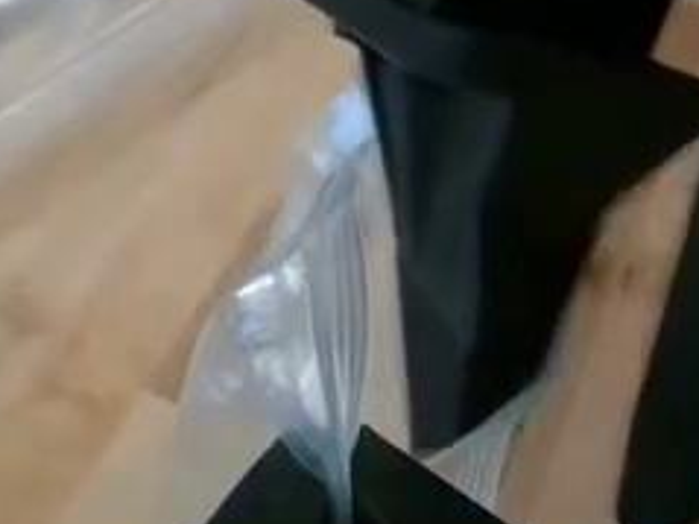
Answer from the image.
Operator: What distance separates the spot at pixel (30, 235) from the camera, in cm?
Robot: 37.2 cm
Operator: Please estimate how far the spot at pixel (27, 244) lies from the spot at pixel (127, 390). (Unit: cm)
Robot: 8.7 cm
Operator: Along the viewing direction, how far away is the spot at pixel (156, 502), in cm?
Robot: 29.4 cm
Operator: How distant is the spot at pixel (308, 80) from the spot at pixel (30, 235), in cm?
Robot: 13.9 cm
